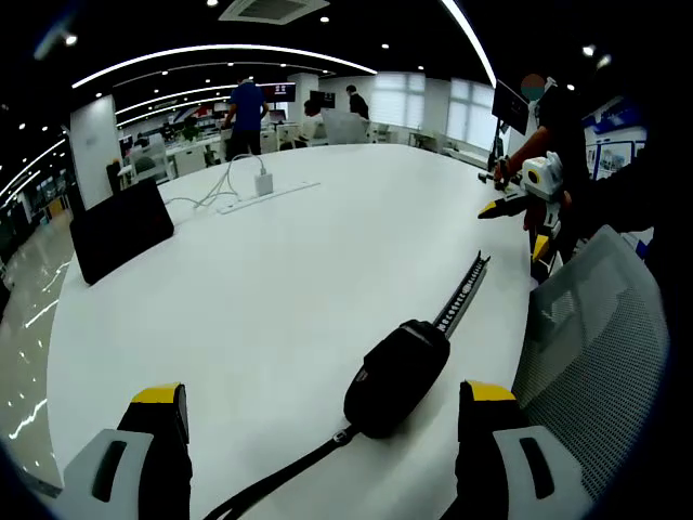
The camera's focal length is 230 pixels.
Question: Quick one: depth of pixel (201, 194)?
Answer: 57.3 centimetres

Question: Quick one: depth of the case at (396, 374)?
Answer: 12.3 centimetres

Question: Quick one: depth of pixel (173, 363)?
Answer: 18.3 centimetres

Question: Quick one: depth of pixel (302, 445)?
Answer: 14.2 centimetres

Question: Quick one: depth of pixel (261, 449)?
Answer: 13.5 centimetres

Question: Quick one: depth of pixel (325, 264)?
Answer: 32.4 centimetres

